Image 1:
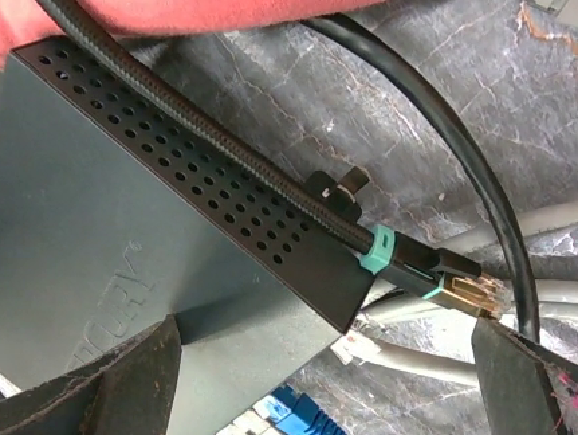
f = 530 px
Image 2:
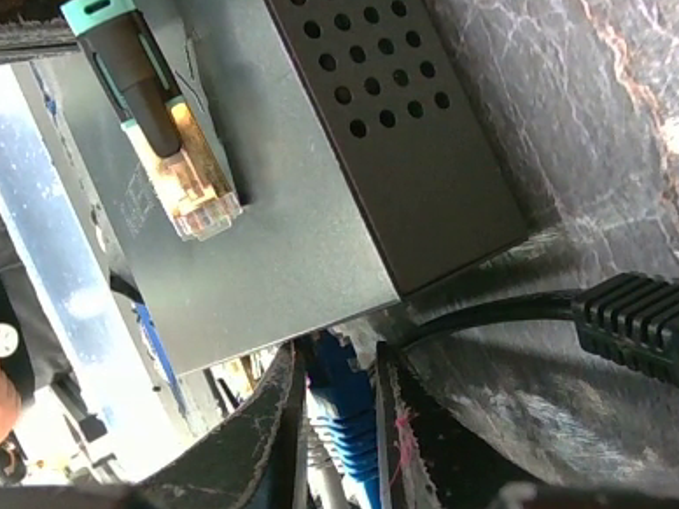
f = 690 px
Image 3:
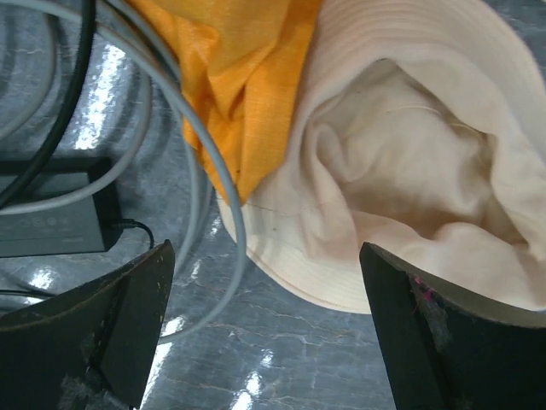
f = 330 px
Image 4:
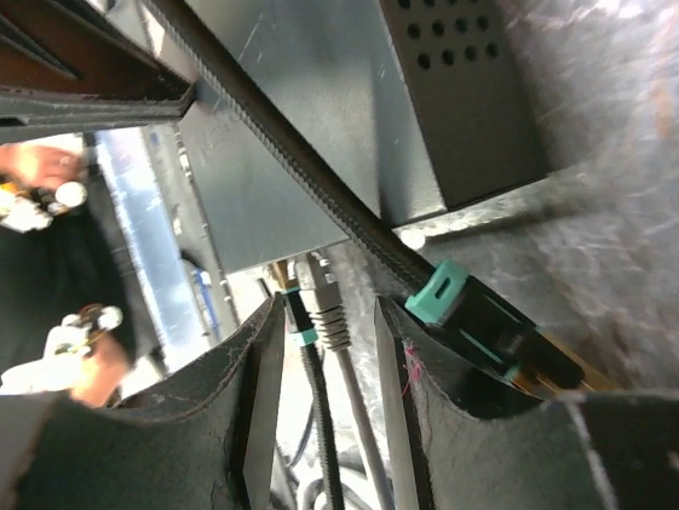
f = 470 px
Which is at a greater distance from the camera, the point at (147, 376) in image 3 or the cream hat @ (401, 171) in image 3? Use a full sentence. As for the point at (147, 376) in image 3 and the cream hat @ (401, 171) in image 3, the farther away is the cream hat @ (401, 171) in image 3.
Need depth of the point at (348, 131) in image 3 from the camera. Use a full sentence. The range from the camera to the point at (348, 131) in image 3 is 22.4 centimetres.
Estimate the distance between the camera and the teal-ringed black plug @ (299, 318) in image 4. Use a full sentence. The estimated depth of the teal-ringed black plug @ (299, 318) in image 4 from the camera is 17.5 centimetres.
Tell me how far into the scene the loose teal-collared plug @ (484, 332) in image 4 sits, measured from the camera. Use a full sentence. The distance between the lens and the loose teal-collared plug @ (484, 332) in image 4 is 8.8 centimetres.
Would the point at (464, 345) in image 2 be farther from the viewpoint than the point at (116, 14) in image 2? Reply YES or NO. YES
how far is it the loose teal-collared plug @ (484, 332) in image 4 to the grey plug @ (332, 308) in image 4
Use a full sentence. Taking depth into account, the loose teal-collared plug @ (484, 332) in image 4 and the grey plug @ (332, 308) in image 4 are 7.2 centimetres apart.
